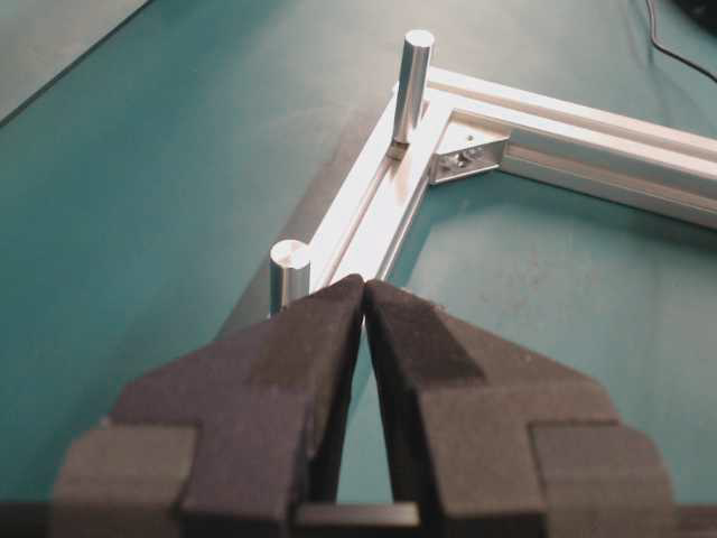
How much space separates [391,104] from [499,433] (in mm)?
304

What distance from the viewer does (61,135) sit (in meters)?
0.37

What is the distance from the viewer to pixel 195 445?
7.1 cm

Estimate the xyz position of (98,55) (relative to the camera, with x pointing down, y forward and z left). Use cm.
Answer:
(-12.3, 41.8, 14.6)

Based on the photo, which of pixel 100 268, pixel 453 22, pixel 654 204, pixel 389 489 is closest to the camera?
pixel 389 489

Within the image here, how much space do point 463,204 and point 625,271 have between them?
81 millimetres

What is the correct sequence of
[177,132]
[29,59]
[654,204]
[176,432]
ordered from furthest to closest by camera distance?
[29,59]
[177,132]
[654,204]
[176,432]

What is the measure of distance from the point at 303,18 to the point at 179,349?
0.27 metres

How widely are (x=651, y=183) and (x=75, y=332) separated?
0.894ft

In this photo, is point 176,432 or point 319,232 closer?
point 176,432

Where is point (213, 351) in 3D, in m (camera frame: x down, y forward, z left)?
(0.011, 0.094, 0.017)

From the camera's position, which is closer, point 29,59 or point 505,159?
point 505,159

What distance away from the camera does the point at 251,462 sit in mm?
69

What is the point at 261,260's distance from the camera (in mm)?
314

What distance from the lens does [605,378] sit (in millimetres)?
280

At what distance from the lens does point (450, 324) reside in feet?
0.35

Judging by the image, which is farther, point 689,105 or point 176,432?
point 689,105

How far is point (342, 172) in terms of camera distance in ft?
1.18

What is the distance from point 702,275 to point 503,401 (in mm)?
286

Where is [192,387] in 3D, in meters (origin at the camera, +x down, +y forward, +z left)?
(0.014, 0.082, 0.018)

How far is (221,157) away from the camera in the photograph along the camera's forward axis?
1.183 feet

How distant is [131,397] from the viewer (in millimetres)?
80

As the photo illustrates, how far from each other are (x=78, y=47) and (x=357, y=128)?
174 millimetres
